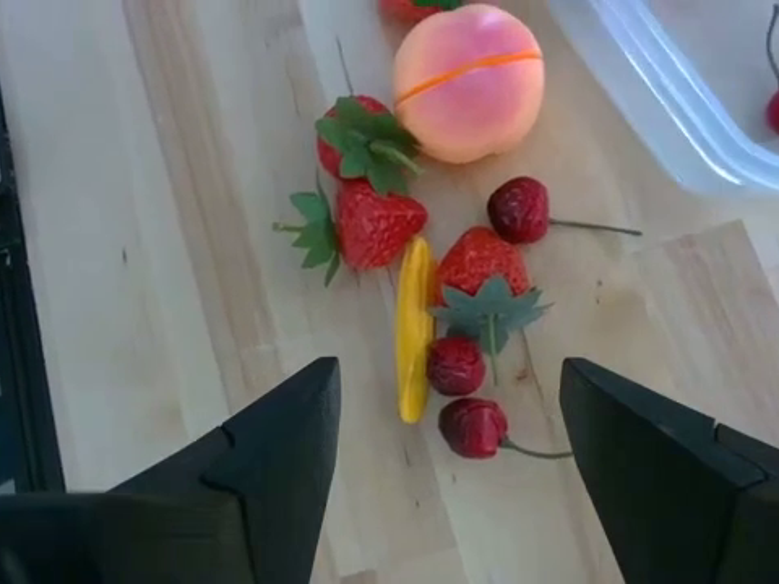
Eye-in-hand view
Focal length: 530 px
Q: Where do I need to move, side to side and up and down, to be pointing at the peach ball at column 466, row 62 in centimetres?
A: right by 0.5cm and up by 6.4cm
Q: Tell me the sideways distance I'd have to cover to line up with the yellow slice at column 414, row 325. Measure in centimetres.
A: left by 1.1cm
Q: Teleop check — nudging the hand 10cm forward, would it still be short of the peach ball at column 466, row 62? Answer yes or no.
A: no
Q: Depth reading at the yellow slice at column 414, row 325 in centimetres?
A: approx. 18.6cm
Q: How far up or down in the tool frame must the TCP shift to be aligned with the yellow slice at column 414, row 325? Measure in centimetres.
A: down by 2.1cm
